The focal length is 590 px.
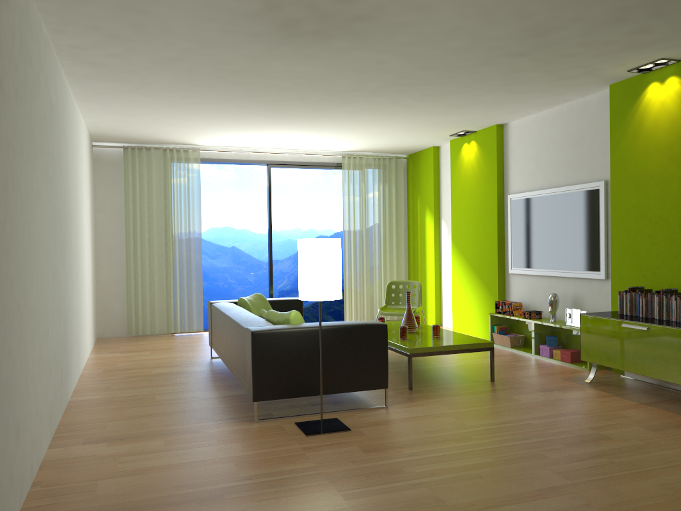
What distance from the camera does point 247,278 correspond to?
48.7 ft

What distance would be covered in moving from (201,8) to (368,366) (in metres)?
2.61

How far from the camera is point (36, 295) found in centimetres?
326

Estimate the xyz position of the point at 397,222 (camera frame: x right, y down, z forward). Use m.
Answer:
(0.89, -0.52, 9.27)

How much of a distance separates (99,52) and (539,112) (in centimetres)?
452

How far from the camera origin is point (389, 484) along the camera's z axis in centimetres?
294

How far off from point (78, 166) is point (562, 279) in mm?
5068

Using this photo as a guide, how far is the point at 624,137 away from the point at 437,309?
4033 millimetres

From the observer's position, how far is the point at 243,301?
599cm

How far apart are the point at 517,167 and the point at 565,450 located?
4200mm

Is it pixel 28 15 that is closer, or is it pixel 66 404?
pixel 28 15

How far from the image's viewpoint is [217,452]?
11.3 feet

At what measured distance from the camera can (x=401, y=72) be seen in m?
4.92

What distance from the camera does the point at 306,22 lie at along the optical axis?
12.5 feet

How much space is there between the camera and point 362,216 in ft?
29.9

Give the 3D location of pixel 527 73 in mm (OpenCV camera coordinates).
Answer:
(1585, -1545, 5010)

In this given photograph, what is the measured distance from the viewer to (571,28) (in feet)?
13.0

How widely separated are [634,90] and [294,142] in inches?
171

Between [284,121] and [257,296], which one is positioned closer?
[257,296]

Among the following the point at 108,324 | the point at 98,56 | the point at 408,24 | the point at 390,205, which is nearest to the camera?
the point at 408,24

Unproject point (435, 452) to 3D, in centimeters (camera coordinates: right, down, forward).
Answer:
(54, 113, 338)

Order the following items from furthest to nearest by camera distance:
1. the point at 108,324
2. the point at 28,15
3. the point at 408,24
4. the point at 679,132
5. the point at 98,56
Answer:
the point at 108,324 → the point at 679,132 → the point at 98,56 → the point at 408,24 → the point at 28,15

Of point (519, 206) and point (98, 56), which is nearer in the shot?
point (98, 56)
